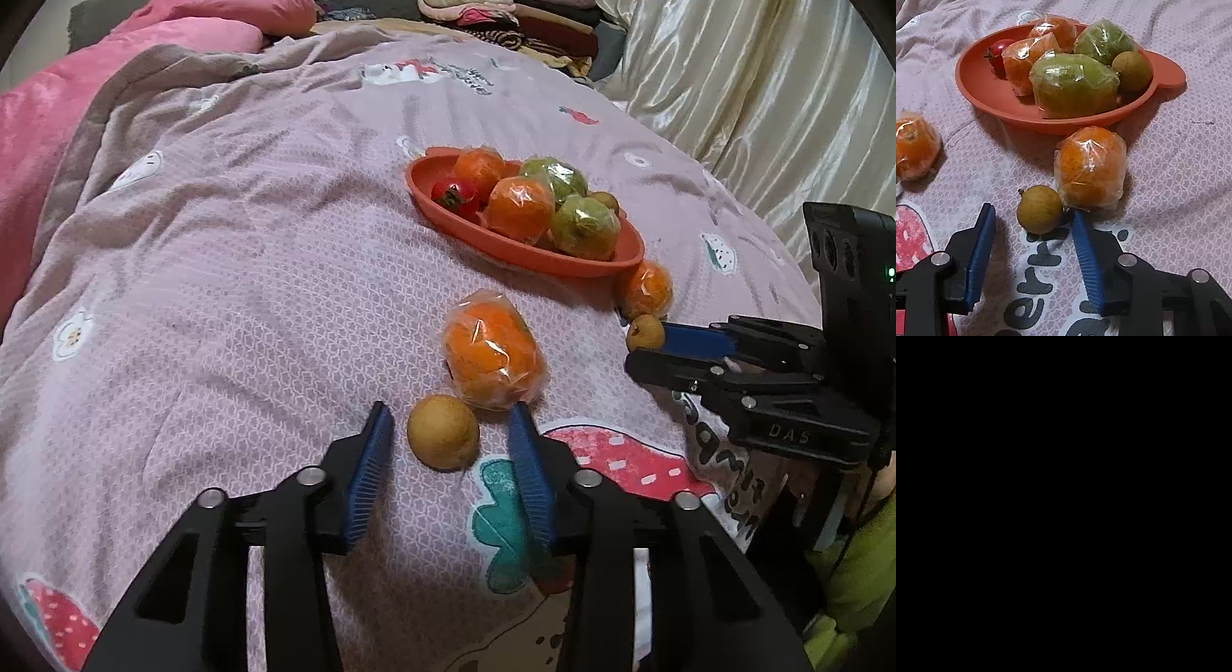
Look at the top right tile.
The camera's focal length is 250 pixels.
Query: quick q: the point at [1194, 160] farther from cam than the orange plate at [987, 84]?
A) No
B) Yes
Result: A
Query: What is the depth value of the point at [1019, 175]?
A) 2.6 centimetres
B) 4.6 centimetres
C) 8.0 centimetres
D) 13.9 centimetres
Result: D
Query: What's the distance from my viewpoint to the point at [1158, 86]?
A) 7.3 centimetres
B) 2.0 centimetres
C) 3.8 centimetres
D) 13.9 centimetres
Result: D
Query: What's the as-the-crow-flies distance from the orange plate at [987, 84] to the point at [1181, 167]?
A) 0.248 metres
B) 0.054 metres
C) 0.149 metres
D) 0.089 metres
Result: C
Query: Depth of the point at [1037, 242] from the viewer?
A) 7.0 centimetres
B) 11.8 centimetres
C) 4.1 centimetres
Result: B
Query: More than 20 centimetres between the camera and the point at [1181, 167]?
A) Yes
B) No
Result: B
